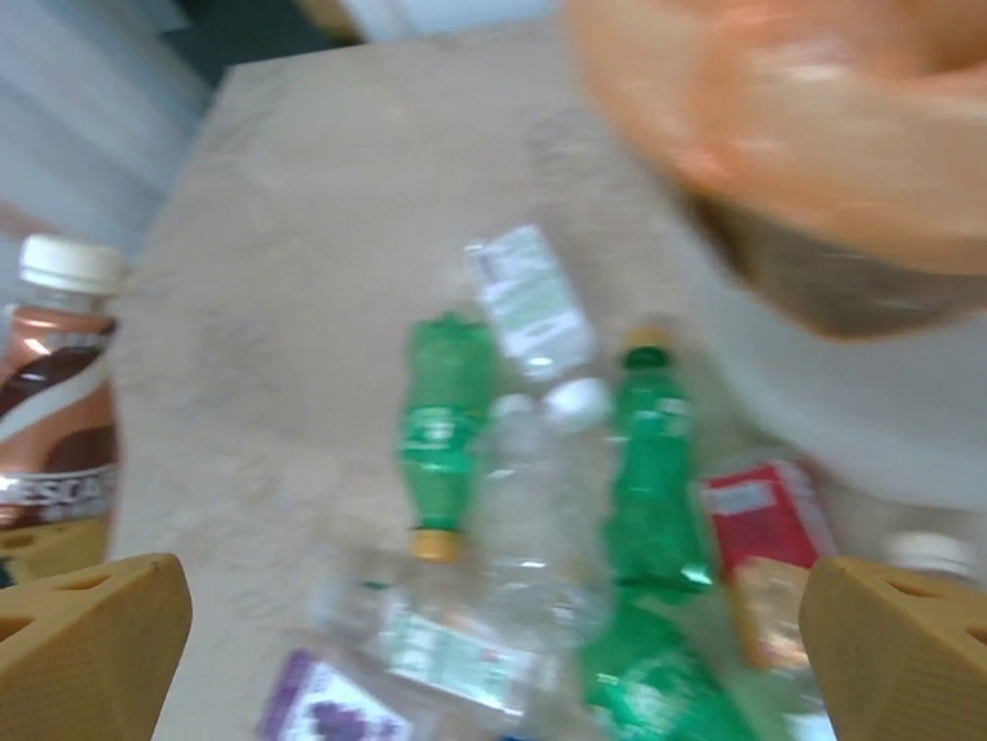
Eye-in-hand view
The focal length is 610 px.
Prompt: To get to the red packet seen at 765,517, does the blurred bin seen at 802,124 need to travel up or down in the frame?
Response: Down

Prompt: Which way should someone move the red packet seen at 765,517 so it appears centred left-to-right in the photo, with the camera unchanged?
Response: Left

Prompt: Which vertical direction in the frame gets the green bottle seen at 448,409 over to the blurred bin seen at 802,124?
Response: Up

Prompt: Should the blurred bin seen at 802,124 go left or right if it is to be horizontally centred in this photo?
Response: Left

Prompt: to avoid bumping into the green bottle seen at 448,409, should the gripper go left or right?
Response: Right

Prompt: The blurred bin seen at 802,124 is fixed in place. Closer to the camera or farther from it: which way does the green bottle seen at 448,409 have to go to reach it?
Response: Closer

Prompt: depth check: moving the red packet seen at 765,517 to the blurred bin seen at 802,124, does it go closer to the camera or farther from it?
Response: Closer

